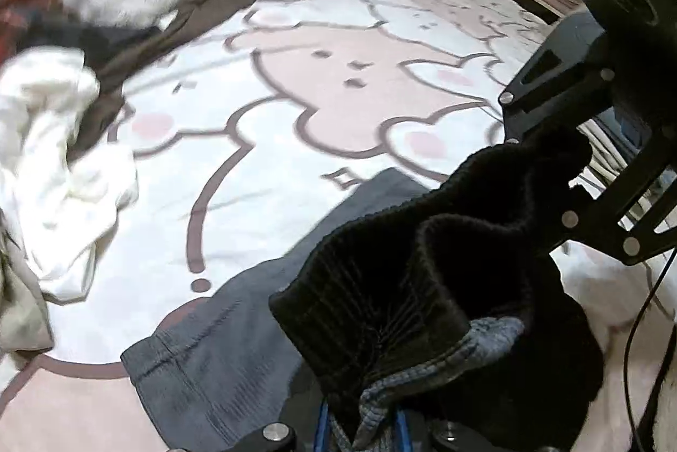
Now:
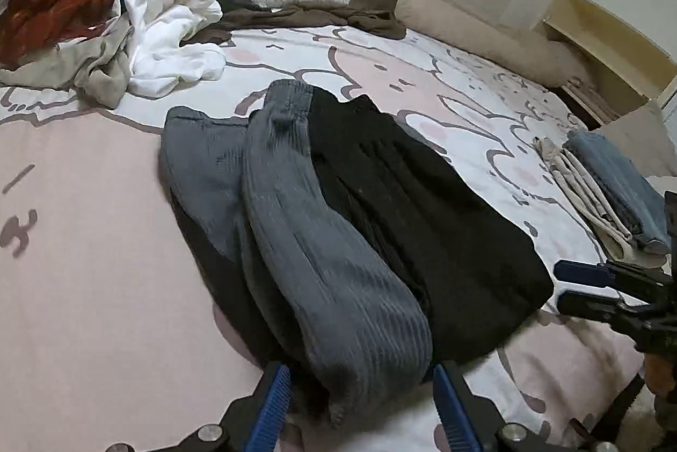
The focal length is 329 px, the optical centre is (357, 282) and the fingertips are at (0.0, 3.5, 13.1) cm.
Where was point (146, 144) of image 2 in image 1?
[126, 402]
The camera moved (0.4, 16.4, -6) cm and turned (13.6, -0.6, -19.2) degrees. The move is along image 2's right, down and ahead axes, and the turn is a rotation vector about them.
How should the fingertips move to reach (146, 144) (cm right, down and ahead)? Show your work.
In image 1: (126, 402)
Lens distortion: too large to triangulate
Depth ≈ 19.8 cm
Right of the camera ≈ -16.2 cm
Down from the camera ≈ -10.6 cm
From the fingertips = (right, down, depth) - fingertips = (-16.2, -10.6, 19.8) - (0.0, 3.5, 13.1) = (-16.2, -14.1, 6.7) cm
Between the fingers? no
